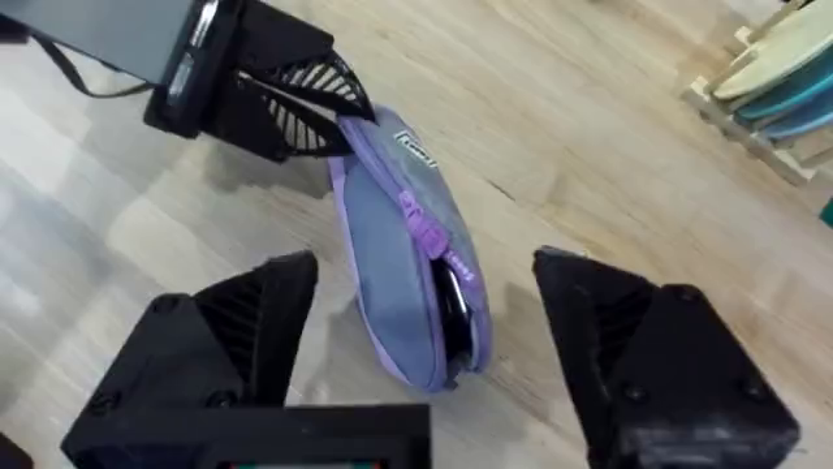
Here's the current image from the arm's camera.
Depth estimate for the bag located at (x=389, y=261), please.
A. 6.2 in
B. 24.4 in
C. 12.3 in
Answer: C
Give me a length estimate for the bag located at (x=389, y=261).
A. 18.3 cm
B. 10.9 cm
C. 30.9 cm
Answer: A
